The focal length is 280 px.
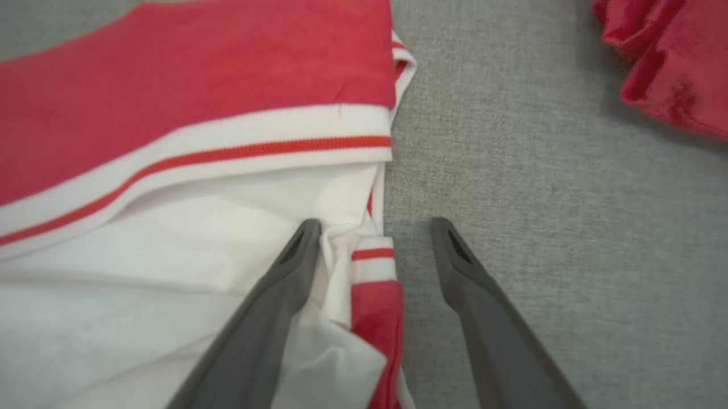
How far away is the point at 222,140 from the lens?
8.6 centimetres

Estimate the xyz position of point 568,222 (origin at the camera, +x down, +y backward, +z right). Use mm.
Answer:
(7, -101, 75)

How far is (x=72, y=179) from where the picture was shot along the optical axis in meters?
0.093

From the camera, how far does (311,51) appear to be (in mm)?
93

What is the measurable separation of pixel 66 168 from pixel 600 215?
192mm

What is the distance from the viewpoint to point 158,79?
93 mm

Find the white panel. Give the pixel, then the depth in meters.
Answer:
(171,238), 0.094 meters

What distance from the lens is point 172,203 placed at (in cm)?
9.4

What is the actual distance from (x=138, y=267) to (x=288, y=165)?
0.063 metres

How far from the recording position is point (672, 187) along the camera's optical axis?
10.2cm

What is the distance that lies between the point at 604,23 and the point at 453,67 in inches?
2.31

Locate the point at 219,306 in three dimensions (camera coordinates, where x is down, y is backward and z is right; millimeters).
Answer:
(34, -93, -47)

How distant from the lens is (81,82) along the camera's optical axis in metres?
0.097

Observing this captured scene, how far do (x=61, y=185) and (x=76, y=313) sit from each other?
4.4cm

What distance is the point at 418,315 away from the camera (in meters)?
0.098
